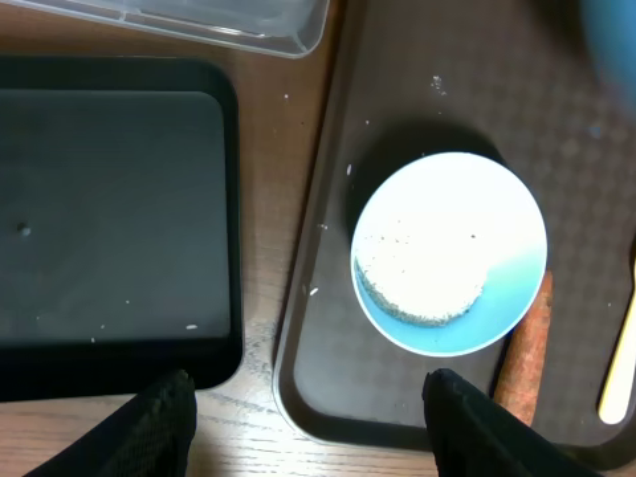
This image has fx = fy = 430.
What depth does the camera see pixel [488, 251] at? about 29.2 cm
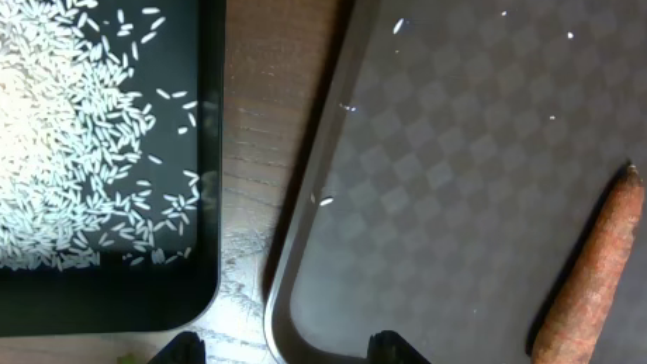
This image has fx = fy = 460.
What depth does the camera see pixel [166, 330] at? about 17.7 cm
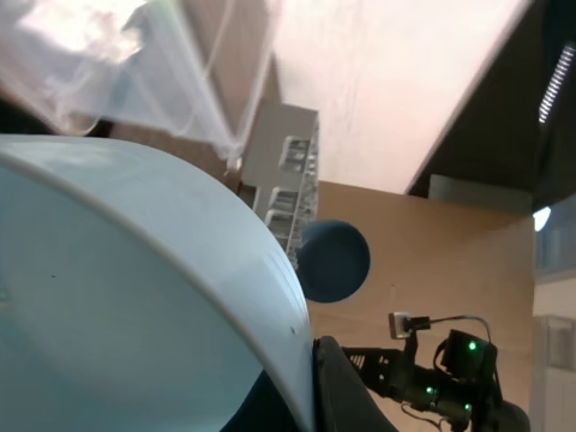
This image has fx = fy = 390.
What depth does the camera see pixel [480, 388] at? about 55.1 cm
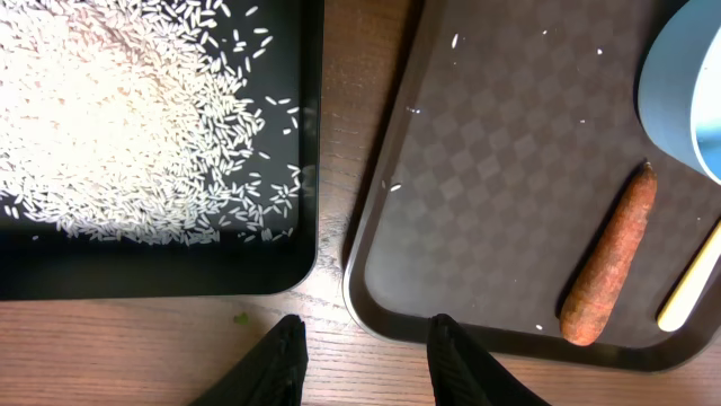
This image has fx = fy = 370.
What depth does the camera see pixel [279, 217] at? about 21.4 cm
